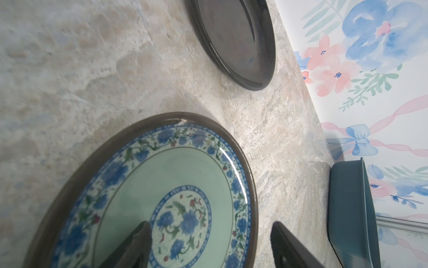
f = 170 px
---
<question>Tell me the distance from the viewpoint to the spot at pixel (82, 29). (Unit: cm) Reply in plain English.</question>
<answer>I'd say 9.0 cm.</answer>
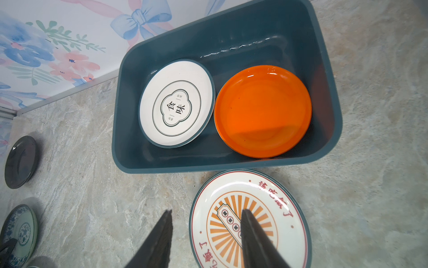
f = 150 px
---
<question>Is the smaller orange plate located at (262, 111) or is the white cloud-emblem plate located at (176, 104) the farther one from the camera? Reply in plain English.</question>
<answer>The white cloud-emblem plate sits farther back.</answer>
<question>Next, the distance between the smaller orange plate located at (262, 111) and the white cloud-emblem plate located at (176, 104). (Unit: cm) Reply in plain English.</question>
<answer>approx 17.0 cm</answer>
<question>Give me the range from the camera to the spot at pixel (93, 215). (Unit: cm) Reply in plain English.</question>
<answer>Close to 35.2 cm.</answer>
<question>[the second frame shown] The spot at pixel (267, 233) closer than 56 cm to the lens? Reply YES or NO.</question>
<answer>YES</answer>
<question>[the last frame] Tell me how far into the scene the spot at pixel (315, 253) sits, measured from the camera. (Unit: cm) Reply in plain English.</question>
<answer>Somewhere near 21.3 cm.</answer>
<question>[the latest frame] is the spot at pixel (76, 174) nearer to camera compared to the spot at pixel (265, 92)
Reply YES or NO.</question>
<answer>NO</answer>
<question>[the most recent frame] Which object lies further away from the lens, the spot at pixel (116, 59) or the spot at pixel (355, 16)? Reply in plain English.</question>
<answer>That would be the spot at pixel (116, 59).</answer>
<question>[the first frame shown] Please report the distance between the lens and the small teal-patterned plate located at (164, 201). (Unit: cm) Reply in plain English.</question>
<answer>That's 10.9 cm.</answer>
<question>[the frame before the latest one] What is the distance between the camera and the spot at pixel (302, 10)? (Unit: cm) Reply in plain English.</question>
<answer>Depth: 33.1 cm.</answer>
